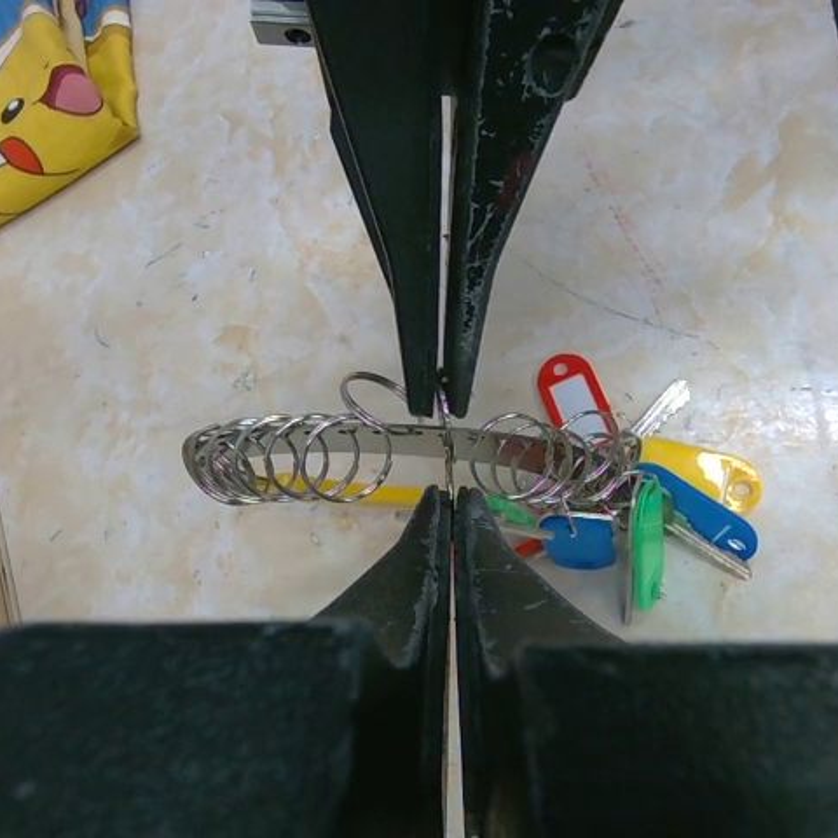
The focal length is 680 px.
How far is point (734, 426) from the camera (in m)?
0.24
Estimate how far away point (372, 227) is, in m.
0.13
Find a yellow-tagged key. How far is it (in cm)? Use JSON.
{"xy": [720, 475], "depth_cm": 23.7}
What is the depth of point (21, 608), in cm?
31.4
